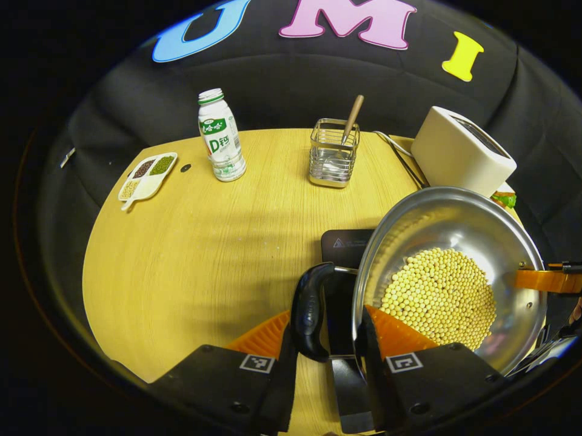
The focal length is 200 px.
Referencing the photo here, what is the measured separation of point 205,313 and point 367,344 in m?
0.22

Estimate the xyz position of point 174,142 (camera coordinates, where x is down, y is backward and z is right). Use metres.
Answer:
(-0.278, -0.512, -0.400)

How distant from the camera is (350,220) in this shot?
0.954 feet

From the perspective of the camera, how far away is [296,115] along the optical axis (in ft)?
1.68

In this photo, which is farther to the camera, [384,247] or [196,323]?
[196,323]

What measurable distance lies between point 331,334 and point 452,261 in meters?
0.18

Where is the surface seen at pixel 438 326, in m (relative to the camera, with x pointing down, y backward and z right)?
(0.137, -0.133, 0.152)

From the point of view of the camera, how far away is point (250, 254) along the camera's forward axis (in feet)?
0.88

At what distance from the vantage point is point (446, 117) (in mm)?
230

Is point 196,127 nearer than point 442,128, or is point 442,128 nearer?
point 442,128

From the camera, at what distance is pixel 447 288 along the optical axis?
0.524 ft

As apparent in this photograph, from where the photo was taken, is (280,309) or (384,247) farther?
(280,309)

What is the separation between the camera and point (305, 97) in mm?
454

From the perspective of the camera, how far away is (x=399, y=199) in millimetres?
308

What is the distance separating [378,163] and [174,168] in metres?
0.49

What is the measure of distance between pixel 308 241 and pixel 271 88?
48.4 centimetres

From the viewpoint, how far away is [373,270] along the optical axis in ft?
0.51
